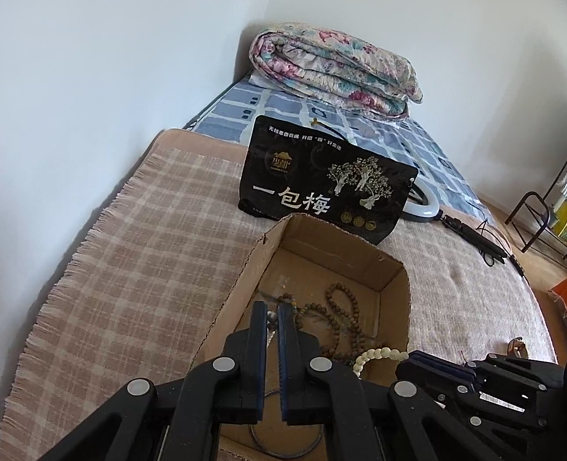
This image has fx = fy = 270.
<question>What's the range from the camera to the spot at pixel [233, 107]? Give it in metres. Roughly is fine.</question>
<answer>0.78 metres</answer>
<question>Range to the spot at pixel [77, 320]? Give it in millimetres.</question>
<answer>210 millimetres</answer>
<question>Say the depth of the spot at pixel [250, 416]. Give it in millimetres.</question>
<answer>64 millimetres</answer>
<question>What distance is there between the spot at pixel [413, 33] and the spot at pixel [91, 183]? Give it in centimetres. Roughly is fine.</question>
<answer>167 centimetres</answer>
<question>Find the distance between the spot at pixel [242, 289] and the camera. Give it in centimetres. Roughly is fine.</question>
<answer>25 centimetres</answer>
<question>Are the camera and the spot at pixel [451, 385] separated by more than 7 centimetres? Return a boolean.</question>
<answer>true</answer>
